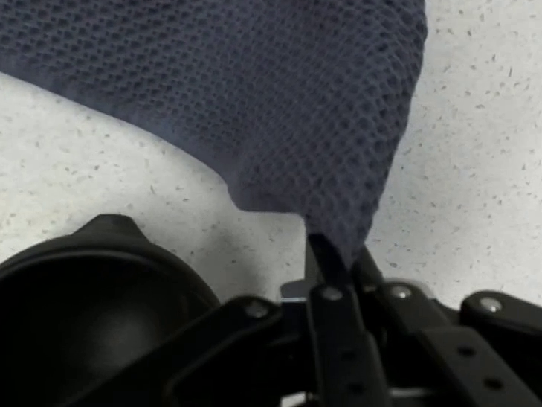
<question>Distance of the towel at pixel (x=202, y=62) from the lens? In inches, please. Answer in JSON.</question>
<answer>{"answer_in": 9.1}</answer>
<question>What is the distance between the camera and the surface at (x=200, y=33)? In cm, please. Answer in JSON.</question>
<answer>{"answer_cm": 22.7}</answer>
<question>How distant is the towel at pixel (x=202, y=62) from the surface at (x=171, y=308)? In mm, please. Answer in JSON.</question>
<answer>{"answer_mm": 117}</answer>
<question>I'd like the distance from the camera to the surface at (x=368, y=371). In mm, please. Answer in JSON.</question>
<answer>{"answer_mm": 93}</answer>
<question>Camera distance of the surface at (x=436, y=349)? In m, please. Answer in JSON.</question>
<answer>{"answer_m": 0.100}</answer>
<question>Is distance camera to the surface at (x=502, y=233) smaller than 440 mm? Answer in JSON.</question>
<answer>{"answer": true}</answer>
